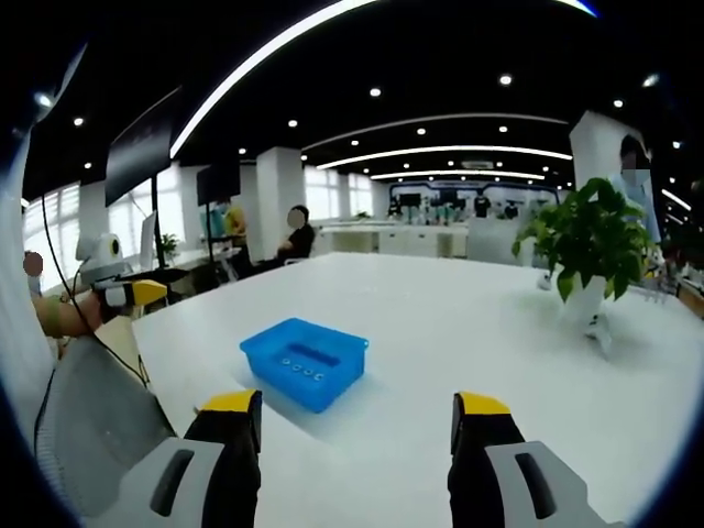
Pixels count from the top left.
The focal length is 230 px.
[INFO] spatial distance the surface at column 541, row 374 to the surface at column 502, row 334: 139 mm
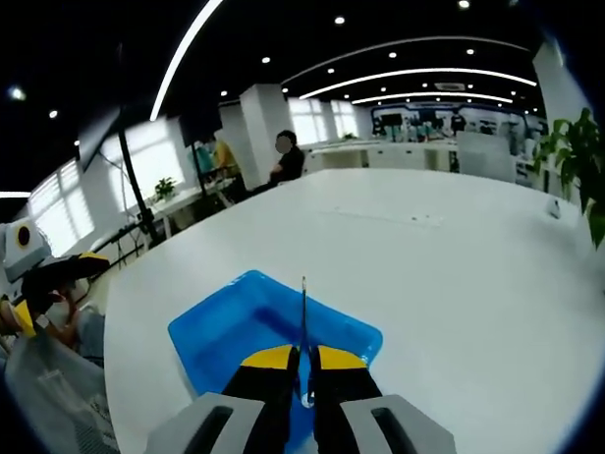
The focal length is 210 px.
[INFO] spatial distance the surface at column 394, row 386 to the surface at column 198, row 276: 360 mm
